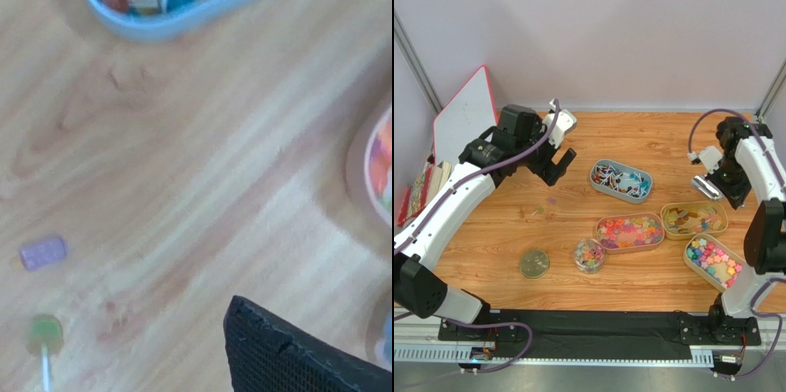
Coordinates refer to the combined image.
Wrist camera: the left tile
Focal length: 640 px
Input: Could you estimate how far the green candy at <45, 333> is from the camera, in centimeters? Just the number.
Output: 37
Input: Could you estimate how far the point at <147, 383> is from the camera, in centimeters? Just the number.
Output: 38
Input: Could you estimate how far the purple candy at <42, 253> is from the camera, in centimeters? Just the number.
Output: 37
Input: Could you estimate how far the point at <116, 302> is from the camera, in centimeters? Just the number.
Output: 38
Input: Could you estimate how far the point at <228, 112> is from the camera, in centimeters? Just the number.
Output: 38
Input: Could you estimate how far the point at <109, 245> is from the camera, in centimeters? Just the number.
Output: 38
